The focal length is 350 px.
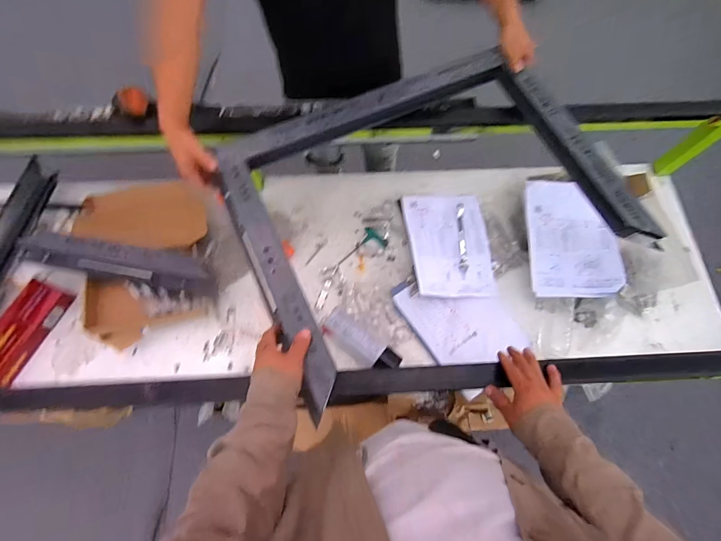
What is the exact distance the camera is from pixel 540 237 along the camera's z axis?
88.5 cm

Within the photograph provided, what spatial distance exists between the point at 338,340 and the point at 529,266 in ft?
1.658

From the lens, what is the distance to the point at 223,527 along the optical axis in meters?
0.360

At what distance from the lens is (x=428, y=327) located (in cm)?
85.7

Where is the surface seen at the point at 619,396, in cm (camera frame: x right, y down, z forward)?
(103.1, 50.2, 140.0)

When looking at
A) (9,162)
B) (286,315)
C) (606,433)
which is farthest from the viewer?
(606,433)

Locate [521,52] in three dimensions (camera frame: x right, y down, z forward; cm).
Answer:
(35.1, -47.4, 76.8)

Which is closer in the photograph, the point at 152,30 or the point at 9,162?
the point at 152,30

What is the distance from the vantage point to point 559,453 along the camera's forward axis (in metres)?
0.457

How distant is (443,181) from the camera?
1012 mm

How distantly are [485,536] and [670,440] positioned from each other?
5.301 feet

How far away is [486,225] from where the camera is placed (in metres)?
0.945

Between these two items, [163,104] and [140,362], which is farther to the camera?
[140,362]

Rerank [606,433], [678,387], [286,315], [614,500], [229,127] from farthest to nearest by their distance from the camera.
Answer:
[606,433] > [678,387] > [229,127] > [286,315] > [614,500]

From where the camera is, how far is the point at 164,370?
0.833m

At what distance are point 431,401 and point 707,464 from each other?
1.175 meters

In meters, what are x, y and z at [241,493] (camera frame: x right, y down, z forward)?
(-0.133, 0.248, 0.393)

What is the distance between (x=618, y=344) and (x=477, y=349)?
13.73 inches

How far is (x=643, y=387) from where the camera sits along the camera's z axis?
134.5 centimetres

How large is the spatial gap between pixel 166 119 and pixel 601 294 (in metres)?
1.009

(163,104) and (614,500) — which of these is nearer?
(614,500)

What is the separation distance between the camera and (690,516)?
1335 mm

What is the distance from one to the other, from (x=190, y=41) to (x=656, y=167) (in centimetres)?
126.1
